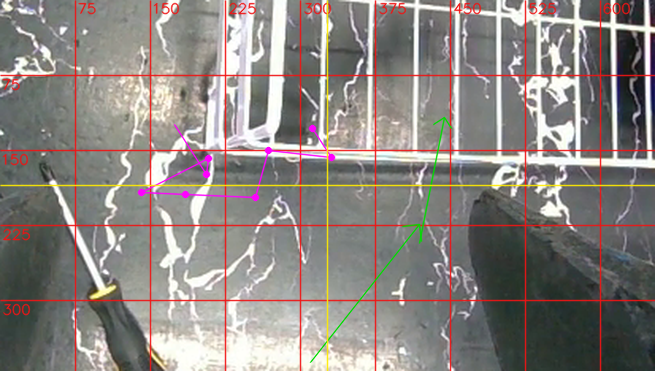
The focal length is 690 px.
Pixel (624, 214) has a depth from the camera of 19 inches.
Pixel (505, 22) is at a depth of 18 inches.
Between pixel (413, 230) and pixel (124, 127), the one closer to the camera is pixel (124, 127).
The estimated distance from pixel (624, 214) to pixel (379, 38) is 8 inches.
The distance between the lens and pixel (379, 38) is 16 inches.
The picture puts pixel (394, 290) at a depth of 17 inches.
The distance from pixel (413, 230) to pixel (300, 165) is 3 inches.
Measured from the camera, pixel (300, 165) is 16 inches away.
